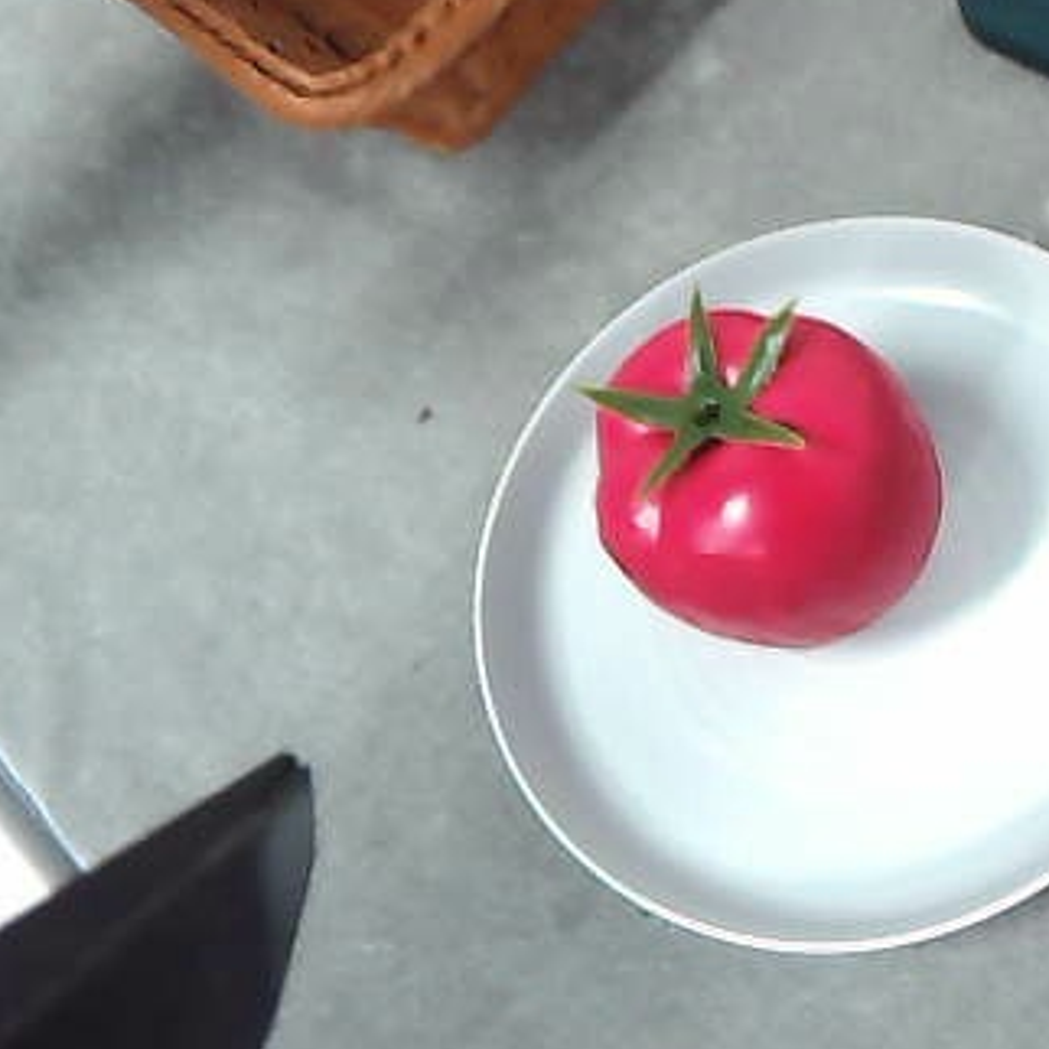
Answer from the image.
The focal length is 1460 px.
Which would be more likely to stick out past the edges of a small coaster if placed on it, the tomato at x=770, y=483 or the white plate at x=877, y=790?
The white plate

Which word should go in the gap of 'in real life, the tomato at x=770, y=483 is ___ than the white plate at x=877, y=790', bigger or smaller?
Smaller

